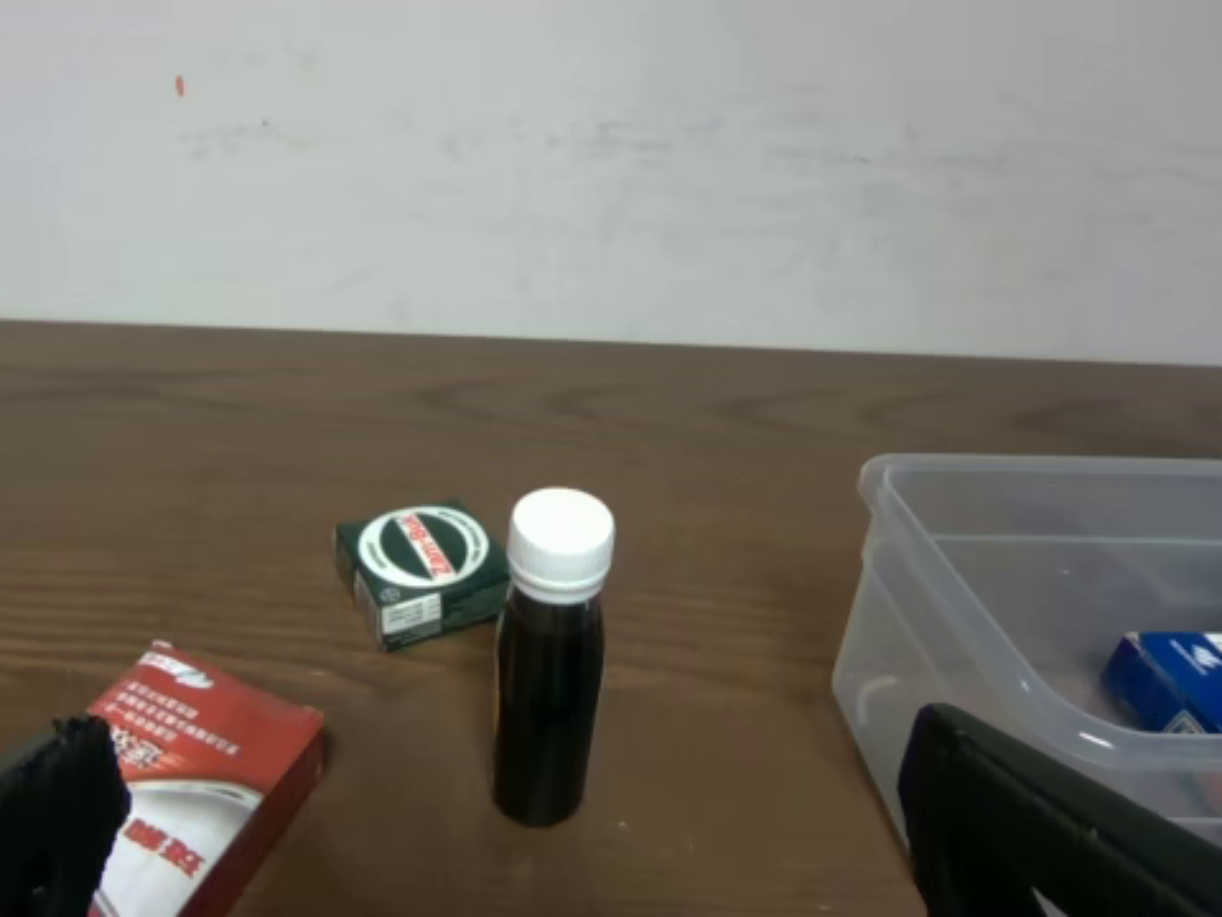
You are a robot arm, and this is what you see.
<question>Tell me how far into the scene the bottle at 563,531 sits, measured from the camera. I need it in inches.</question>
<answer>9.0 inches.</answer>
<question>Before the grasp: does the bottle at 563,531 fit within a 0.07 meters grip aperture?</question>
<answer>yes</answer>
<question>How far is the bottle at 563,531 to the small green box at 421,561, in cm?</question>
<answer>Close to 13.2 centimeters.</answer>
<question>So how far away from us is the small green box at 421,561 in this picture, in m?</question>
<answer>Roughly 0.349 meters from the viewpoint.</answer>
